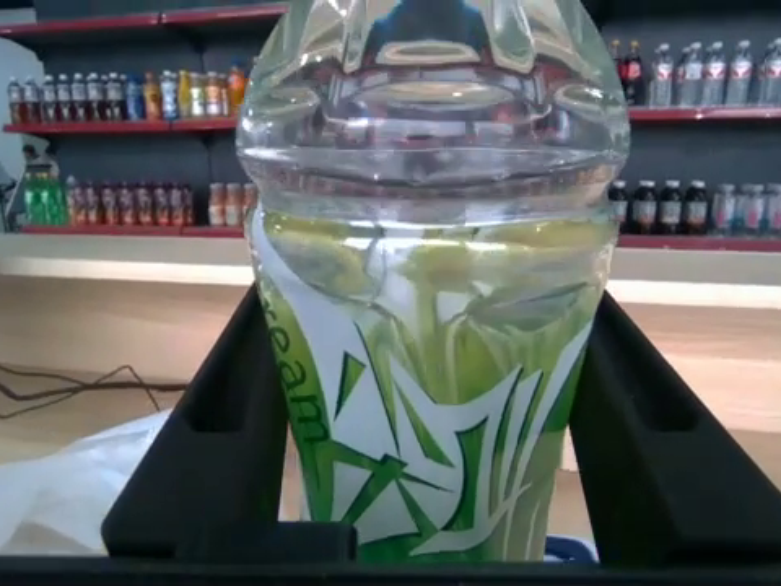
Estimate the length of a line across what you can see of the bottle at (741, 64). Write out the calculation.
Physical size ≈ 20.5 cm
Edge pixels: (734, 106), (746, 41)
Apparent size = √((746 − 734)² + (106 − 41)²) = 66 px
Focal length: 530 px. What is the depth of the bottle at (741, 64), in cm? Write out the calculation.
Depth = focal length × physical size / apparent size = 530 × 20.5 / 66 = 164.6 cm
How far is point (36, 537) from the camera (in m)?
0.34
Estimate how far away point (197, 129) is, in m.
2.17
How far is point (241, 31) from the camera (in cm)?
199.9
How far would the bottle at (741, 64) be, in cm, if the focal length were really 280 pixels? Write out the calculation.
Depth = focal length × physical size / apparent size = 280 × 20.5 / 66 = 87.0 cm
